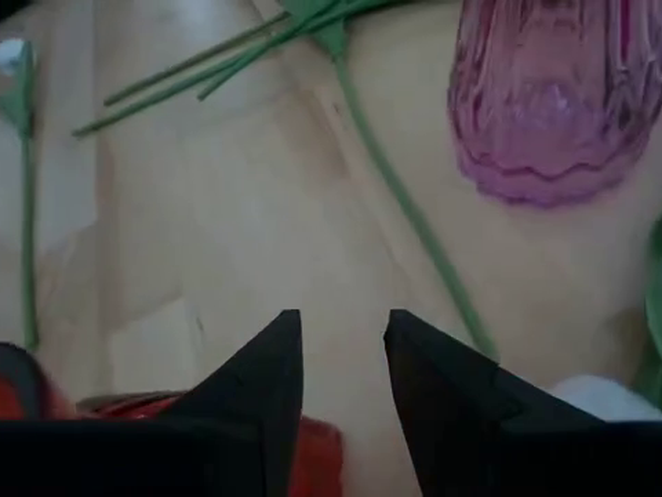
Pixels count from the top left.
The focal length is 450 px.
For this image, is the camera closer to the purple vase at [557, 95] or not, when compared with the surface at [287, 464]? No
